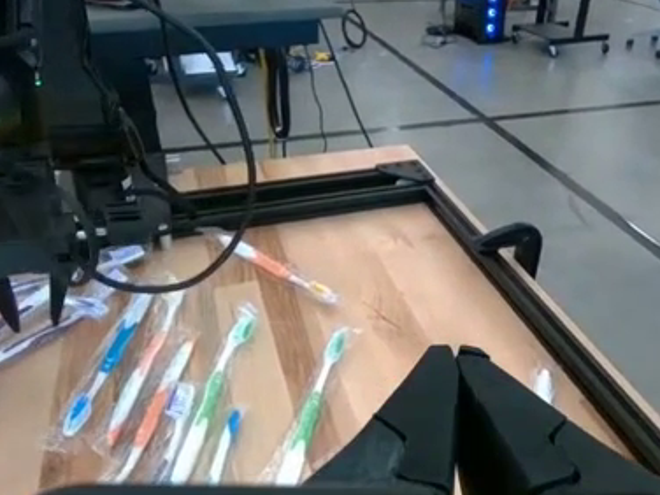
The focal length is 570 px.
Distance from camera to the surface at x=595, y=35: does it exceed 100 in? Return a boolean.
true
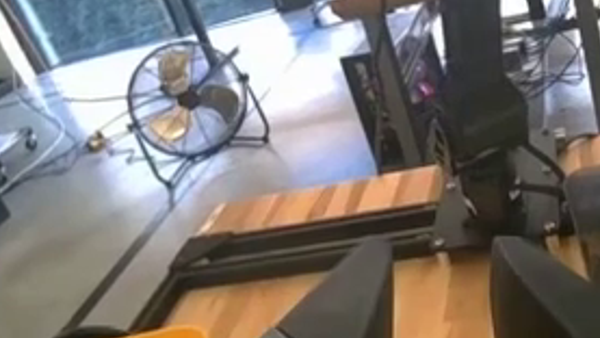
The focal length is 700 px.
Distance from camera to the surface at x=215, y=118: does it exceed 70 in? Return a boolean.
true
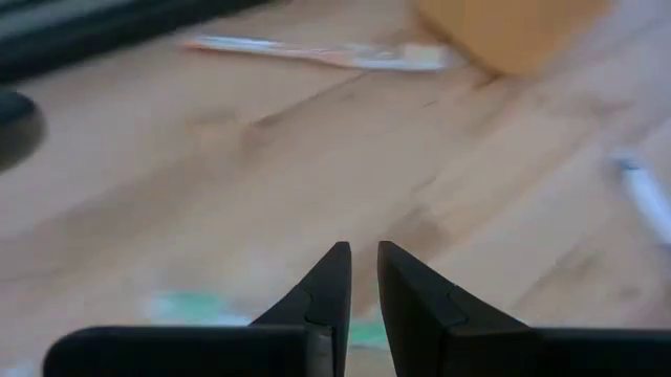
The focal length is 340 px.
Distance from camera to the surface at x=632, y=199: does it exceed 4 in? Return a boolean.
true
